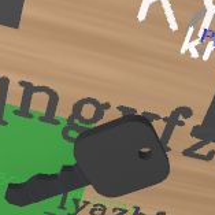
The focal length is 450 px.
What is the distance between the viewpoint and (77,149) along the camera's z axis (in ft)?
0.41

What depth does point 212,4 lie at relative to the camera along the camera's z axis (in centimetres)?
10.6

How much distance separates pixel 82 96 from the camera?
0.12 m

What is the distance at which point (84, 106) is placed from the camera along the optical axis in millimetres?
122

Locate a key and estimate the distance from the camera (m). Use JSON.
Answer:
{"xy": [103, 163], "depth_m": 0.127}

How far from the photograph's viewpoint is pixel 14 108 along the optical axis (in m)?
0.12
